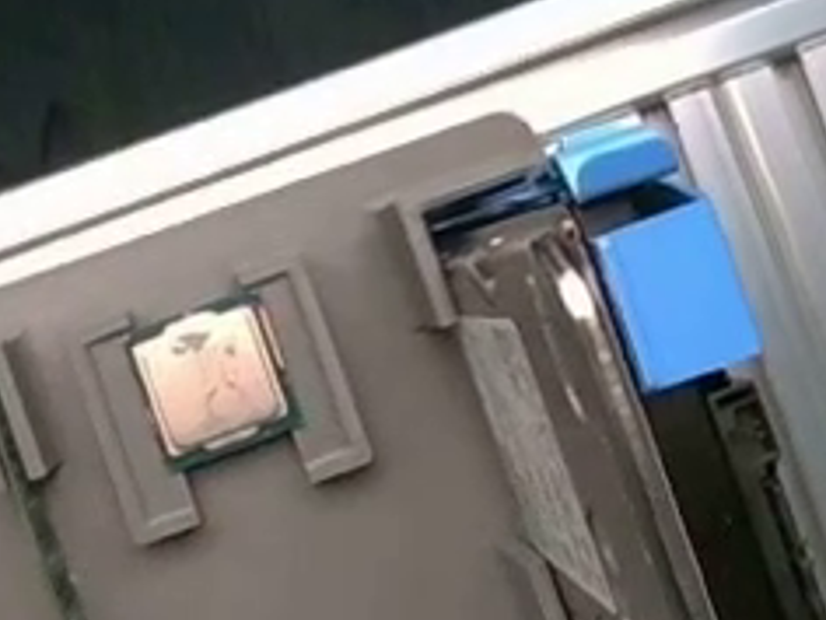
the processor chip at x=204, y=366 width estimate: 1.4 inches
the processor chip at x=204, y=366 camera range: 13.9 inches
